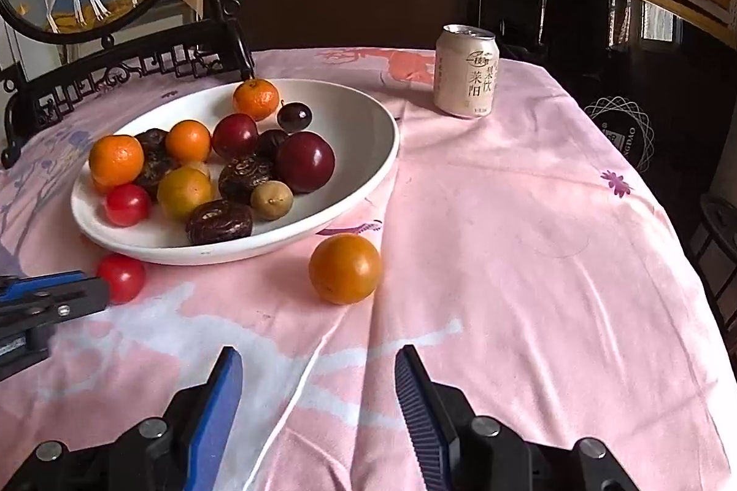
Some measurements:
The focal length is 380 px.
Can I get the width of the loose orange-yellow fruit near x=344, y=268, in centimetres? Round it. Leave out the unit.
4
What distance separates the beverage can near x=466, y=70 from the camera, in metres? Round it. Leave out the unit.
0.31
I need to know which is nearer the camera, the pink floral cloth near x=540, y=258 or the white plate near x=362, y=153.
pink floral cloth
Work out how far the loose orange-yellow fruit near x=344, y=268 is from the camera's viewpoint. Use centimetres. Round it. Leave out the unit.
18
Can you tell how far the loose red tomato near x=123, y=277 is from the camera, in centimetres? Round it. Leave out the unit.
20
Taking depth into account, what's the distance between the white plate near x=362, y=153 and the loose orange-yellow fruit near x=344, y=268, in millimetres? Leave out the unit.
126
